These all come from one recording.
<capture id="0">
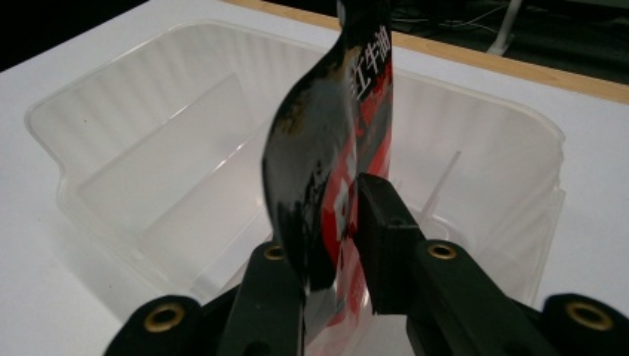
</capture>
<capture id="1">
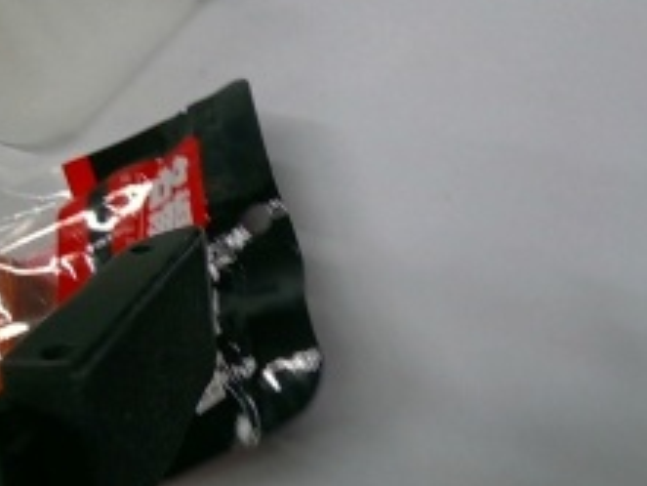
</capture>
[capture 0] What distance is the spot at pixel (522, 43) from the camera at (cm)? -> 143.5
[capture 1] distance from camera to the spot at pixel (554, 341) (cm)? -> 15.1
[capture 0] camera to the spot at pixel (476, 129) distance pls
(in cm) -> 15.6
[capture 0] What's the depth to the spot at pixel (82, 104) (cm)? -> 18.5
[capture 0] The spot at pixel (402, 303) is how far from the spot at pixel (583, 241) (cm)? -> 18.4
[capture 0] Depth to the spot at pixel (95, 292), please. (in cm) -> 19.8
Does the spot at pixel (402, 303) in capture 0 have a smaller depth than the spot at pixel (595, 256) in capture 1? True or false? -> True.
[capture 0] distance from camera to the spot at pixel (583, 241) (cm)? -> 19.4
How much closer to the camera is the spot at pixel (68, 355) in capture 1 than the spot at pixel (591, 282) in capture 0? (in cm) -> 11.0
